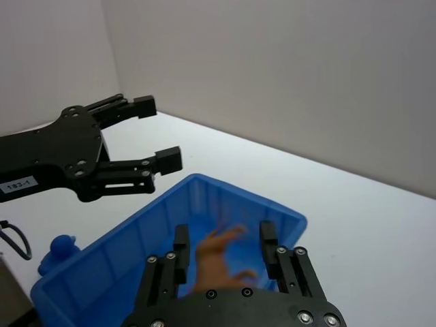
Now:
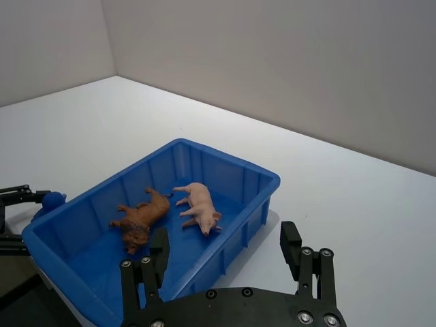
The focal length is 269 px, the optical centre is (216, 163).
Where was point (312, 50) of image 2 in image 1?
[327, 79]
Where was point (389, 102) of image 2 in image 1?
[409, 132]
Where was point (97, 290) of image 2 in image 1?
out of view
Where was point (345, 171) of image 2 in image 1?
[367, 204]
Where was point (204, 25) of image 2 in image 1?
[214, 53]
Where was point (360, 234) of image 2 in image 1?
[394, 277]
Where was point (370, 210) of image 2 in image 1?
[400, 249]
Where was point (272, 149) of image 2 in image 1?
[288, 180]
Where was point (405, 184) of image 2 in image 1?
[432, 219]
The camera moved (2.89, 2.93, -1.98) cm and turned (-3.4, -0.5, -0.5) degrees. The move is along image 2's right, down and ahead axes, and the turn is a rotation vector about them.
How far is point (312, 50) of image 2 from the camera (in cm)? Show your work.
In image 1: (327, 79)
Lens distortion: small
Without the rotation = (327, 79) rotated by (3.4, 0.5, 0.5) degrees = (333, 62)
Disparity in x = 333 - 312 = 21 px
Pixels from centre = 333 - 216 = 117 px
Depth = (focal length * move right - pixels from centre * move ahead) / disparity = (269 * 2.89 - 117 * (-1.98)) / 21 = (777.41 - (-231.66)) / 21 = 1009.07 / 21 = 48.1 cm
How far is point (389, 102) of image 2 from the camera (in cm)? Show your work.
In image 1: (409, 132)
Lens distortion: small
Without the rotation = (409, 132) rotated by (3.4, 0.5, 0.5) degrees = (415, 117)
Disparity in x = 415 - 389 = 26 px
Pixels from centre = 415 - 216 = 199 px
Depth = (focal length * move right - pixels from centre * move ahead) / disparity = (269 * 2.89 - 199 * (-1.98)) / 26 = (777.41 - (-394.02)) / 26 = 1171.43 / 26 = 45.1 cm
